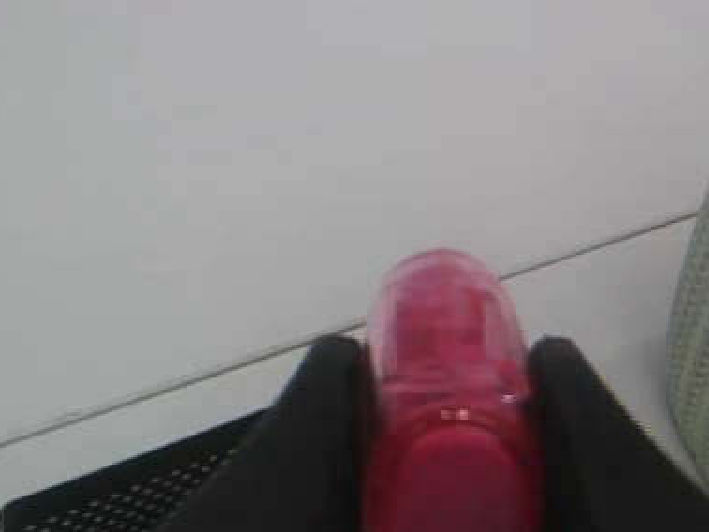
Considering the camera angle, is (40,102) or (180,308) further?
(40,102)

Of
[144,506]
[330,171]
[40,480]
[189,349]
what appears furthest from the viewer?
[330,171]

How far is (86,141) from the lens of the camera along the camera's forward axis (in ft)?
1.146

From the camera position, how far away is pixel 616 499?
0.269 feet

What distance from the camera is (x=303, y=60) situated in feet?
1.275

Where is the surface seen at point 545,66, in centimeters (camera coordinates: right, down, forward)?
(8.5, -8.9, 40.1)

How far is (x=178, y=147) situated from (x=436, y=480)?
0.273 meters

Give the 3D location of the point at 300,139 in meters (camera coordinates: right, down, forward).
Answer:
(-0.021, -0.049, 0.359)

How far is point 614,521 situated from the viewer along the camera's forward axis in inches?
3.09

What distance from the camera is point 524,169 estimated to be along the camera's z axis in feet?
1.177

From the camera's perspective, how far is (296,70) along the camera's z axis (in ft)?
1.263

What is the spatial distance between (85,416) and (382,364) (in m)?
0.193

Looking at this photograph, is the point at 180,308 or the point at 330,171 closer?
the point at 180,308

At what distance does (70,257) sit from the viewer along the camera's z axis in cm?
31.5

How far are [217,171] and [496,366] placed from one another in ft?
0.837

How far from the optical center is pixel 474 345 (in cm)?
10.5

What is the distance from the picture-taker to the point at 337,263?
32.2 cm

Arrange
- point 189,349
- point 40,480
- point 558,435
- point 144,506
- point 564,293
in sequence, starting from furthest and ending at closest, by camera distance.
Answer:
point 564,293 > point 189,349 > point 40,480 > point 144,506 > point 558,435

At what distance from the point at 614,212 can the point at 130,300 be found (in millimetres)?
179

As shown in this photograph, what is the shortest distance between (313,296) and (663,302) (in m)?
0.123

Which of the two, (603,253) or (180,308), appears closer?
(180,308)

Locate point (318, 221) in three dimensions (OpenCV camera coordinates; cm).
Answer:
(-1.3, -1.6, 33.3)

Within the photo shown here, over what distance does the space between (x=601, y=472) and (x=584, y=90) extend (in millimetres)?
330
